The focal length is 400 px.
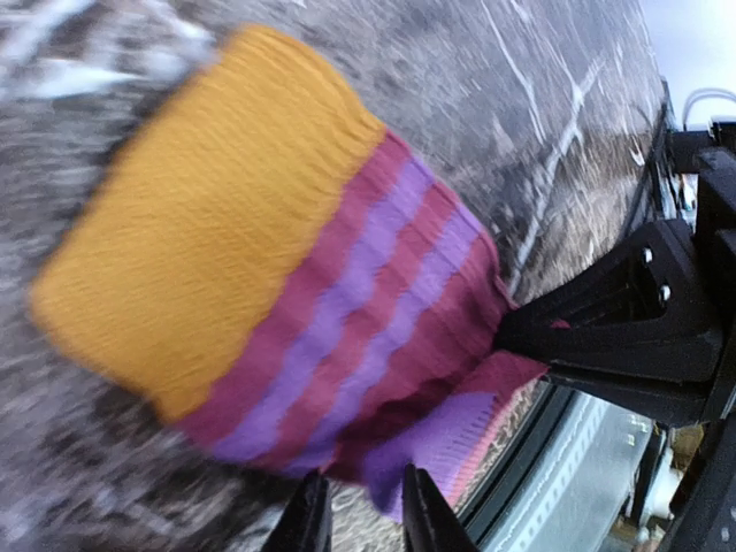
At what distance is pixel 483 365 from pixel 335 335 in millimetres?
57

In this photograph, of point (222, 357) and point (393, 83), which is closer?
point (222, 357)

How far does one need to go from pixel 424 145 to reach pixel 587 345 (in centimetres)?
8.2

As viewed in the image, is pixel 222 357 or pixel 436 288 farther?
pixel 436 288

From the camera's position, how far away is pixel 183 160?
0.235 ft

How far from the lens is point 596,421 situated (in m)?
0.26

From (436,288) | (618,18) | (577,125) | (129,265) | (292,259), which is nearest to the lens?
(129,265)

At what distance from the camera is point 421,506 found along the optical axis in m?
0.07

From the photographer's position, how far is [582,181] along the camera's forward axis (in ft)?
0.66

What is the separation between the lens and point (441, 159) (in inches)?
4.86

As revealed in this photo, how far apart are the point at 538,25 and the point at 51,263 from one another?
0.23 metres

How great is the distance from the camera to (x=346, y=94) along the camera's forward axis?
0.09m

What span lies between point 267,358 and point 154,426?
31mm

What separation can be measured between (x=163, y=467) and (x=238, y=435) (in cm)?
2.0

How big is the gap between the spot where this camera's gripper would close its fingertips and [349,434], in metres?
0.02

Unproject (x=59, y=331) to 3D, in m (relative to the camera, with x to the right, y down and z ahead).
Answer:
(-0.059, 0.011, 0.062)

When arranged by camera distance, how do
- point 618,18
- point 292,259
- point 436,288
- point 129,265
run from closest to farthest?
point 129,265, point 292,259, point 436,288, point 618,18

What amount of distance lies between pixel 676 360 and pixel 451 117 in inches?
4.15

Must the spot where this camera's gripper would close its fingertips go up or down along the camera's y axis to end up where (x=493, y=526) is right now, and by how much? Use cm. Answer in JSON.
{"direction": "down", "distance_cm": 8.7}

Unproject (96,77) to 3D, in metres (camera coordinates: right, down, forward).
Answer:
(-0.054, -0.041, 0.061)

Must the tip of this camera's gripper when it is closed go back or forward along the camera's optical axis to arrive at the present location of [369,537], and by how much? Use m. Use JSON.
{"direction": "forward", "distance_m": 0.031}

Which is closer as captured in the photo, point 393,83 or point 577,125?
point 393,83

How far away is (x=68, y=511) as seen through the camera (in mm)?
63

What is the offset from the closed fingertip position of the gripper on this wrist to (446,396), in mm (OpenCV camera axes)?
(26, -14, 29)

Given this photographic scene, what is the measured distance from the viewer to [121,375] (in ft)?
0.23

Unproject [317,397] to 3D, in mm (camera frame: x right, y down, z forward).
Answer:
(-10, 30, 95)

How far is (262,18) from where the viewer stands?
82 mm
